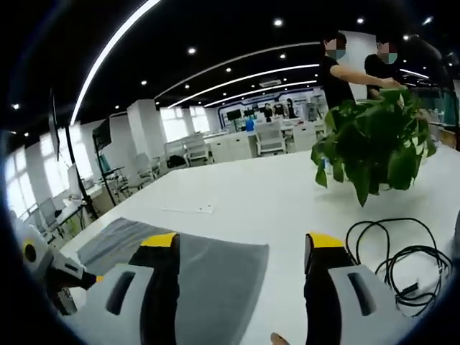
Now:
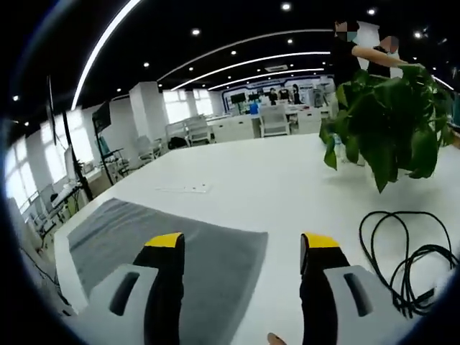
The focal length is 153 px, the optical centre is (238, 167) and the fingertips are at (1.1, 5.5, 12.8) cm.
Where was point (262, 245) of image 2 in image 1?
[265, 255]
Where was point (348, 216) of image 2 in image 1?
[336, 227]
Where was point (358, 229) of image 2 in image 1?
[345, 238]
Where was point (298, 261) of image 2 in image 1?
[302, 262]
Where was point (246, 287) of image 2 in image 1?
[252, 293]
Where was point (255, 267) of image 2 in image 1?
[259, 276]
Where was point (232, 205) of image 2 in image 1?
[236, 223]
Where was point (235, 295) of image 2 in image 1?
[242, 300]
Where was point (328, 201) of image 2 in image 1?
[319, 216]
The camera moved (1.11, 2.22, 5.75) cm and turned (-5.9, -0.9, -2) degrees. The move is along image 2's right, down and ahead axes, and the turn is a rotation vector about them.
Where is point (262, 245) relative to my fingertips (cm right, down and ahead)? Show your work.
Same point in image 1: (265, 255)
Lens distortion: too large to triangulate
Depth by eye ≈ 23.6 cm
Right of the camera ≈ 4.3 cm
Down from the camera ≈ 13.3 cm
From the fingertips = (right, down, depth) − fingertips = (4.3, 13.3, 23.6) − (1.1, 5.5, 12.8) = (3.2, 7.8, 10.8) cm
Is that point where the fingertips would close? no
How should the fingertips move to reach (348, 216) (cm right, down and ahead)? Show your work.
Same point in image 1: (336, 227)
Lens distortion: too large to triangulate
Depth by eye ≈ 23.3 cm
Right of the camera ≈ 21.8 cm
Down from the camera ≈ 9.7 cm
From the fingertips = (right, down, depth) − fingertips = (21.8, 9.7, 23.3) − (1.1, 5.5, 12.8) = (20.7, 4.2, 10.5) cm
Is that point where the fingertips would close? no
